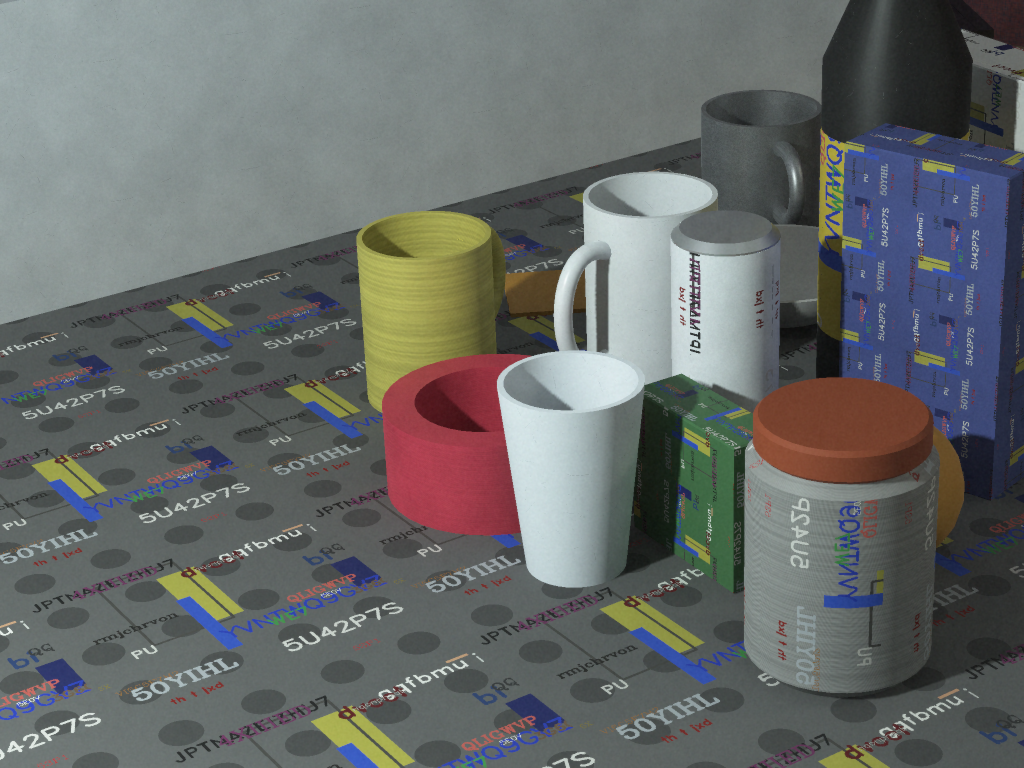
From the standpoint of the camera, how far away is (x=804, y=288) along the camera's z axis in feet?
4.385

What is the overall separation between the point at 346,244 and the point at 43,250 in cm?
20.1

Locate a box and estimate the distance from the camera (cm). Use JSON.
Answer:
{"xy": [694, 476], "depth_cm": 102.4}

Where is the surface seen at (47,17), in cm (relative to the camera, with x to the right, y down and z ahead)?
(-29.4, -23.2, 140.7)

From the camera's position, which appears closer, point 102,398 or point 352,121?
point 102,398

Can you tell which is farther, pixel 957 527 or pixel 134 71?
pixel 134 71

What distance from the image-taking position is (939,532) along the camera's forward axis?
1.016 meters

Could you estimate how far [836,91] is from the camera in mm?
1126

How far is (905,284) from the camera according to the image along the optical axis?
42.63 inches

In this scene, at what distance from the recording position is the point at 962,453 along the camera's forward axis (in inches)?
43.10

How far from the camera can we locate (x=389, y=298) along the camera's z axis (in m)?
1.176

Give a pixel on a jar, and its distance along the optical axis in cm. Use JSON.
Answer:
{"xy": [840, 536], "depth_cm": 90.2}

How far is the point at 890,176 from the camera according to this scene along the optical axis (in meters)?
1.067

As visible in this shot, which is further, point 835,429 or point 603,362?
point 603,362

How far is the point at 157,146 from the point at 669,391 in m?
0.558

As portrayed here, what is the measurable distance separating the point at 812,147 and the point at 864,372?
0.322m

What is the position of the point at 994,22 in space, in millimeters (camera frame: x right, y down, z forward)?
(941, -705, 4330)

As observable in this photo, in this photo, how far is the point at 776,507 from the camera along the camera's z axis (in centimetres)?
91.2

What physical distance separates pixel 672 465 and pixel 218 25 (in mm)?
584
